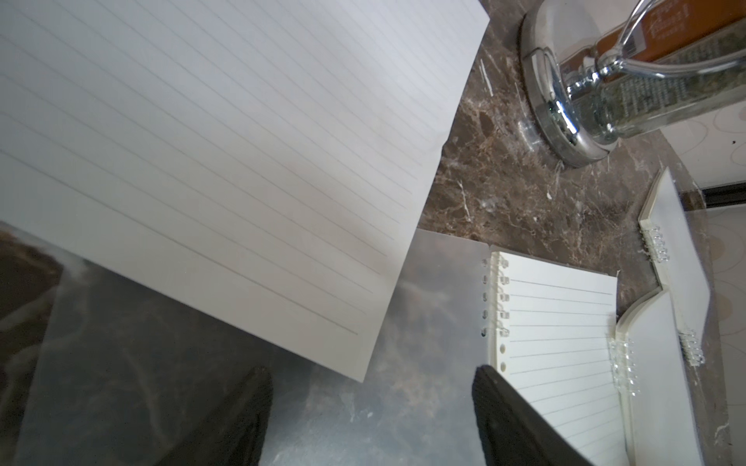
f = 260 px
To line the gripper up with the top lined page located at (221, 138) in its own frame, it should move 5.7cm to the left and 7.3cm up.
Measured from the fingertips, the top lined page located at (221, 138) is 10.2cm away.
